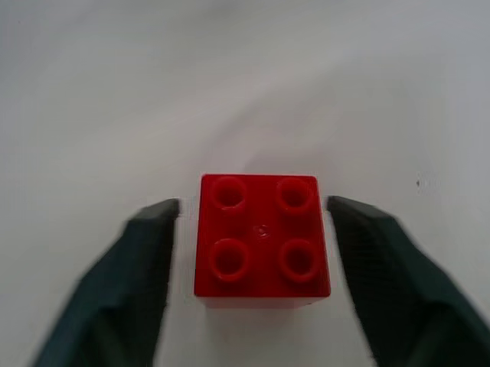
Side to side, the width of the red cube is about 36 mm.
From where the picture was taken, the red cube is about 87 mm away.
